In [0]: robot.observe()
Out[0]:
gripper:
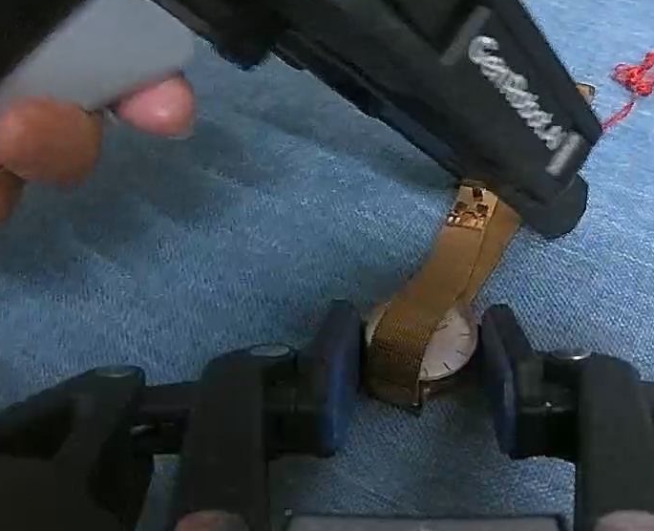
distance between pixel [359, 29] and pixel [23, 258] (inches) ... 6.4
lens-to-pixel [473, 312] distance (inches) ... 6.5
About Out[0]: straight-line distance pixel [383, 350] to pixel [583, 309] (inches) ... 2.4
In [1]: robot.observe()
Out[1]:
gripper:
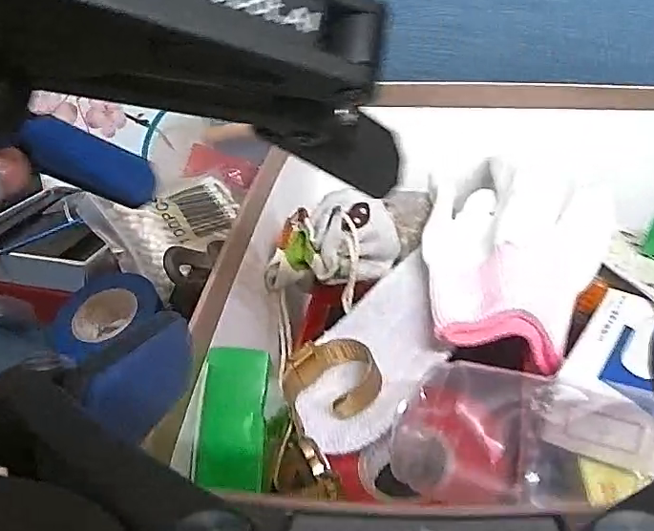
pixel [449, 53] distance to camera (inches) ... 16.5
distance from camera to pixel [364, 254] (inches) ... 12.6
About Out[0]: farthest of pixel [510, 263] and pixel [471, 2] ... pixel [510, 263]
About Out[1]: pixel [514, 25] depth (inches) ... 16.1
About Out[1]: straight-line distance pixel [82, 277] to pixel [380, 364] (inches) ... 6.7
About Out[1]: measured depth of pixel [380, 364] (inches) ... 11.2
